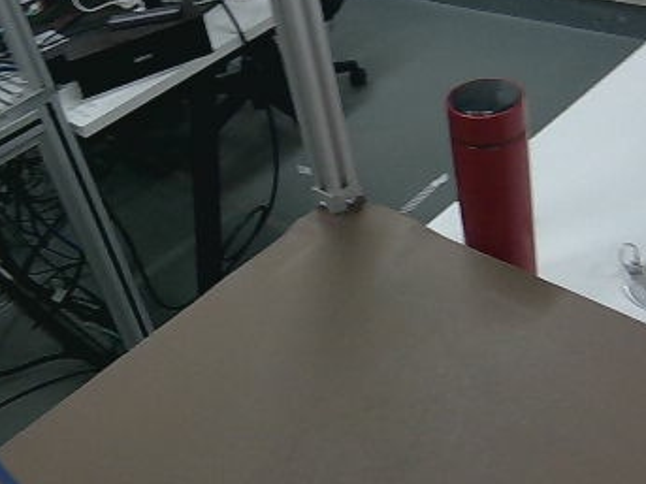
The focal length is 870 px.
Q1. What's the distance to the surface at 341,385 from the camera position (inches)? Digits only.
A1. 25.9

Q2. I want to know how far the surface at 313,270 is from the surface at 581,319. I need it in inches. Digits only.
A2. 8.9

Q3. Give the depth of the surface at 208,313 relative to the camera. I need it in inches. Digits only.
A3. 29.5

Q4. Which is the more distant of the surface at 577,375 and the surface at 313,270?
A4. surface at 313,270

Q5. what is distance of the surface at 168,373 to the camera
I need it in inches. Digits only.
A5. 27.6

